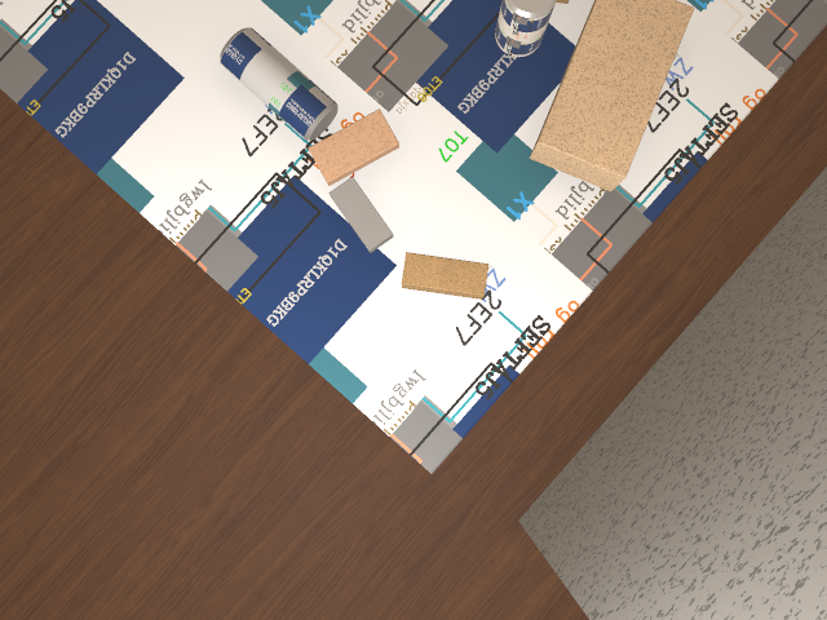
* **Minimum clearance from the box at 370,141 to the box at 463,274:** 113 millimetres
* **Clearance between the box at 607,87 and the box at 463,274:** 135 millimetres
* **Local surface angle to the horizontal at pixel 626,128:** 0°
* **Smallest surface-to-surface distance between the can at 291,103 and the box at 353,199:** 60 millimetres
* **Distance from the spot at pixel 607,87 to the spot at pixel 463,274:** 247 millimetres
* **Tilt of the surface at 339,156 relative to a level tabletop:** 0°
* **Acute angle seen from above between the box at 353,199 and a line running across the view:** 55°
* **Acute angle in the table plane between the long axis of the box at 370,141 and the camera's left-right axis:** 29°
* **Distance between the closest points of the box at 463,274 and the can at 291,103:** 166 millimetres
